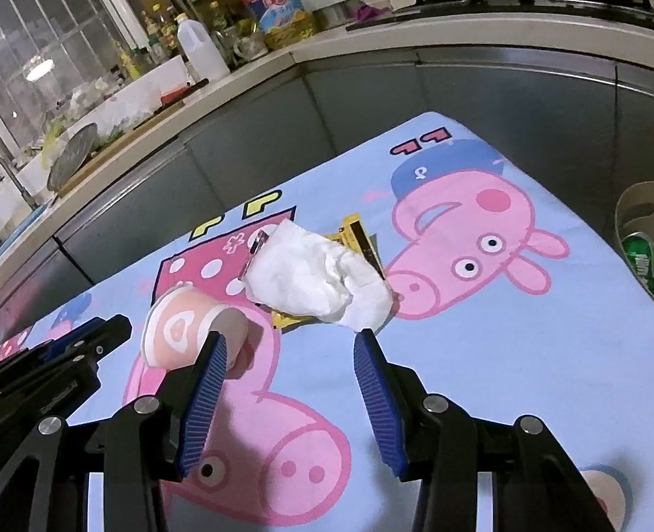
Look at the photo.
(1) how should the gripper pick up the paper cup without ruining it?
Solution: grip its sides gently, don't squeeze hard
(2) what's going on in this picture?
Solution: two black gripper arms with blue ridged pads reach over a table with a cartoon pig cover, where a paper cup, a crumpled white tissue and something yellow are lying, with a kitchen counter behind.
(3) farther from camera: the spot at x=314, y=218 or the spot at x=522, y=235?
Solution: spot at x=314, y=218
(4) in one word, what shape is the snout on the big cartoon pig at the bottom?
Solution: round
